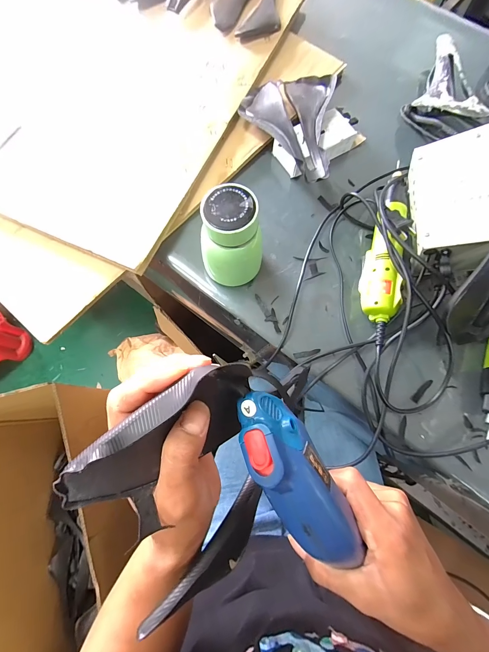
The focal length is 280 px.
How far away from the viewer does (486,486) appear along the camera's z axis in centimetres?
34.2

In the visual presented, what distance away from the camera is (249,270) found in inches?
14.74

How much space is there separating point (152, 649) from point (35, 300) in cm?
38.5

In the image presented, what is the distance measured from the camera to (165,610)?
0.168 meters

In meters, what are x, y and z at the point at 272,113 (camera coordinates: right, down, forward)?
(0.045, -0.340, 0.443)

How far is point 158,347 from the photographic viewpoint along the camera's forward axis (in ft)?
3.286

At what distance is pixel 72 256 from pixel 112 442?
34.3 centimetres

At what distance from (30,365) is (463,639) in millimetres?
1476

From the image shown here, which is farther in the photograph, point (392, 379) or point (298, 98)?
point (298, 98)

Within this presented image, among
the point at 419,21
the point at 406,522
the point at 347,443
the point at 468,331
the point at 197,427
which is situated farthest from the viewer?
the point at 419,21

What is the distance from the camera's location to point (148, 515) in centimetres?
14.5

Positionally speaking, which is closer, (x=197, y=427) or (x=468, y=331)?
(x=197, y=427)

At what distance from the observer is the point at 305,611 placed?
0.783 ft

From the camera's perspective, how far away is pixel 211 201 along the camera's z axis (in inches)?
11.80

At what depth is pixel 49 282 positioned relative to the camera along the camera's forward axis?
0.379m

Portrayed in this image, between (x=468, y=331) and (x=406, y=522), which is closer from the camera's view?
(x=406, y=522)

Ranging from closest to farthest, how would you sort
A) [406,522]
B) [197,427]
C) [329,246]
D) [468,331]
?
[197,427]
[406,522]
[468,331]
[329,246]

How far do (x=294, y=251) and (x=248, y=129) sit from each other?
233 mm

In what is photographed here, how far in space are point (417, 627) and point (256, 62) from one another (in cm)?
73.1

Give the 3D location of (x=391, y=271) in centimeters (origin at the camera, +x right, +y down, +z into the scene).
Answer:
(19.2, -7.2, 36.3)

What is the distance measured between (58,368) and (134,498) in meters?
1.281

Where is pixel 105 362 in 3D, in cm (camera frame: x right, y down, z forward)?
(-63.5, 16.8, 126.3)

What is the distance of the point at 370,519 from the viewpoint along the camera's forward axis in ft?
0.599
